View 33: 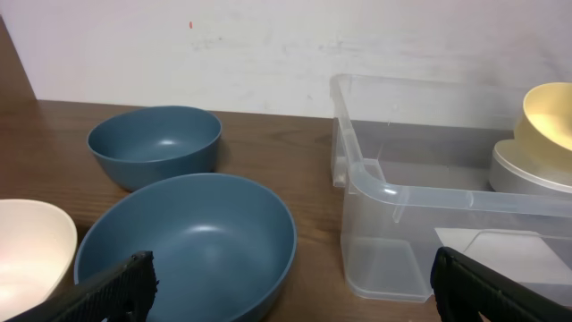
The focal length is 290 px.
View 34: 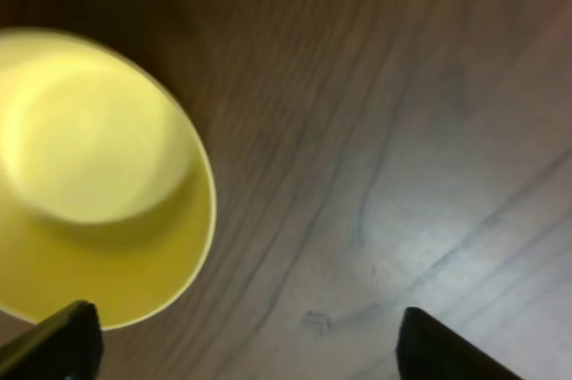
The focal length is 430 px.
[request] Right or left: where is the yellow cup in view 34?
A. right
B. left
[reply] B. left
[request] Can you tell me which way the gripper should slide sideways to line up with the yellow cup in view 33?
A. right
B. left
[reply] A. right
